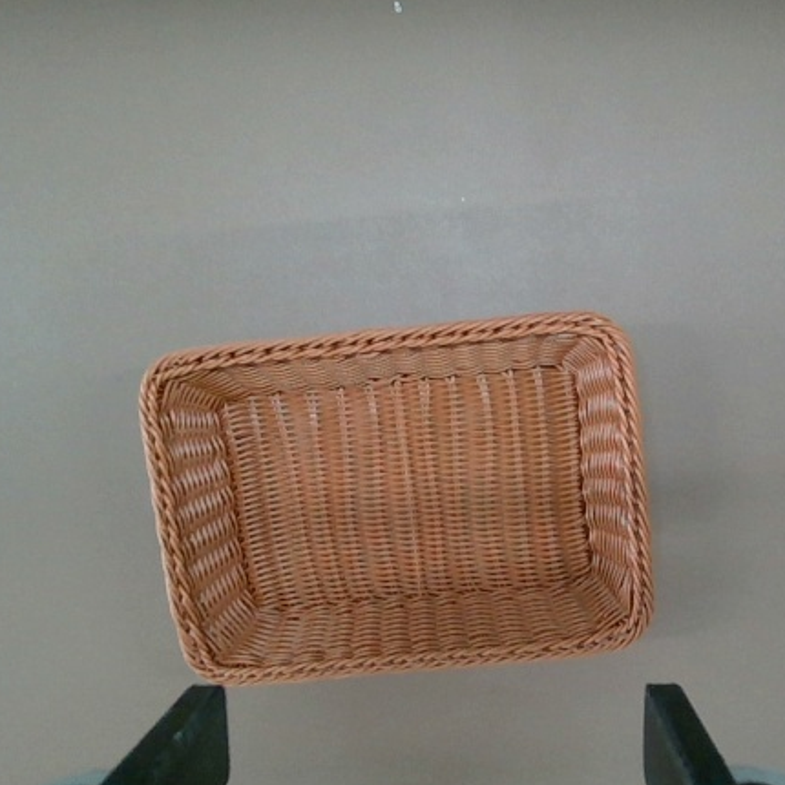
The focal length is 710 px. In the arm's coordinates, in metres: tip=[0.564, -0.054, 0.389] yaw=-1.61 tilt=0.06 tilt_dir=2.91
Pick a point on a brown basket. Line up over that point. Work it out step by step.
Brown basket: pixel (413, 497)
Where the gripper would land: (474, 442)
Gap right in the picture ≈ -0.048 m
Gap up in the picture ≈ -0.042 m
Picture right, in the arm's axes = (cos(yaw), sin(yaw)) = (cos(-1.61), sin(-1.61)) = (-0.039, -0.999)
Picture up, in the arm's axes = (-sin(yaw), cos(yaw)) = (0.999, -0.039)
Move = gap right × picture right + gap up × picture up = -0.048 × (-0.039, -0.999) + (-0.042) × (0.999, -0.039) = (-0.040, 0.050) m
Target = tip + move = (0.564, -0.054) + (-0.040, 0.050) = (0.524, -0.004) m
Distance to move = √((-0.040)² + 0.050²) = 0.064 m
Lined up to begin with (within 0.02 m)? 0.064 ≥ 0.02, so no
